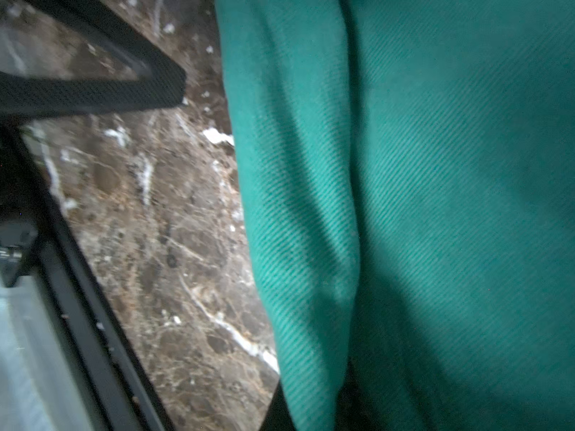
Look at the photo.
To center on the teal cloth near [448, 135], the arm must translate right.
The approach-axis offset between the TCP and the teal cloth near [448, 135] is 0.028 metres.
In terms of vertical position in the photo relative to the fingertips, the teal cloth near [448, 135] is further up.
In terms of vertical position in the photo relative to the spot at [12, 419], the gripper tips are further up.
